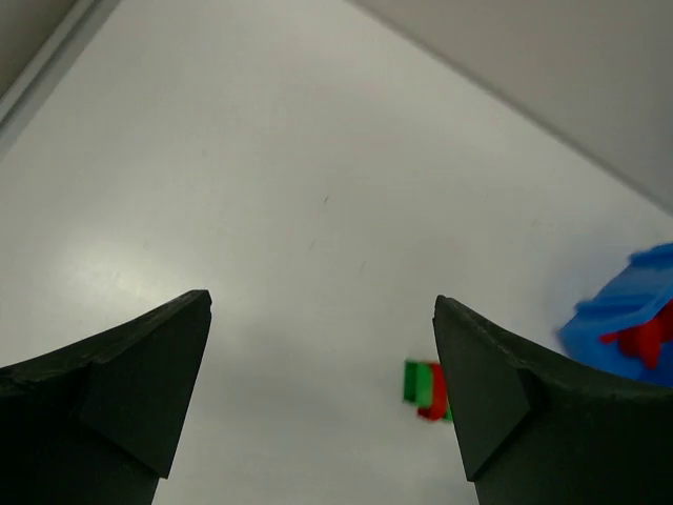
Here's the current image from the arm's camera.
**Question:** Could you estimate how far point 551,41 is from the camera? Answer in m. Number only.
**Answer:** 0.467

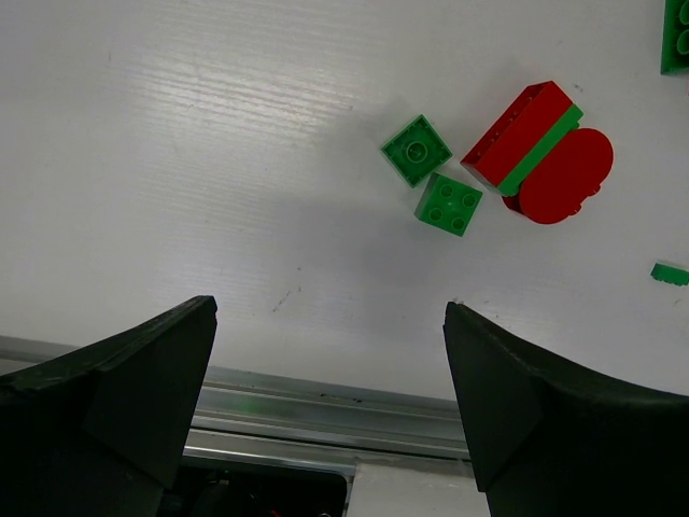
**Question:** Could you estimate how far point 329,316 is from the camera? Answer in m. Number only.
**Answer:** 0.312

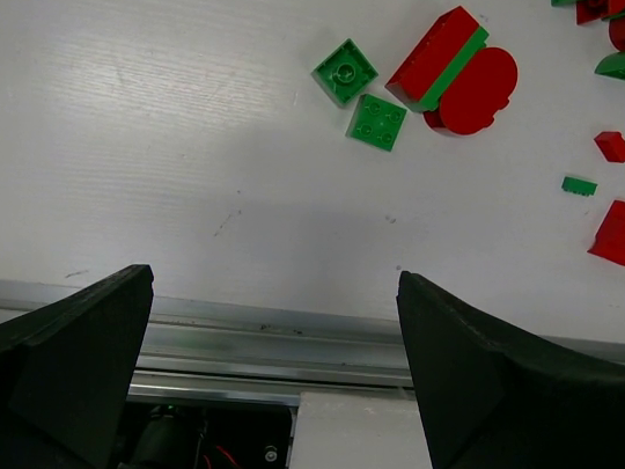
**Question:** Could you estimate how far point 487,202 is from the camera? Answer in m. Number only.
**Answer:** 0.366

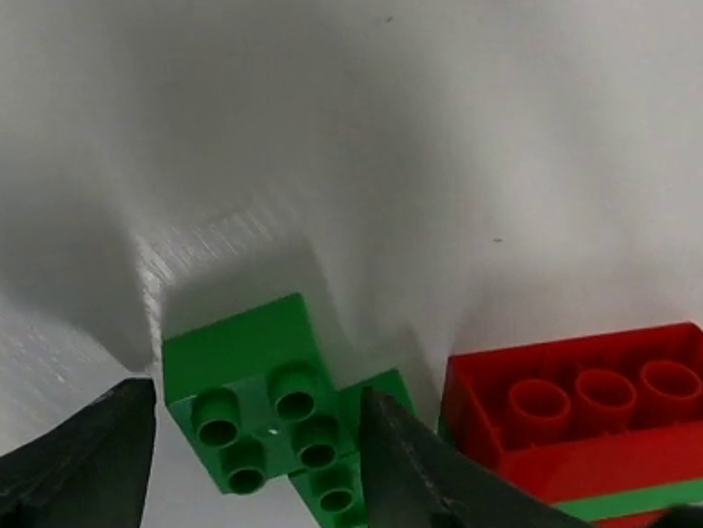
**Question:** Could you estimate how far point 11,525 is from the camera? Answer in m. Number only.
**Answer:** 0.071

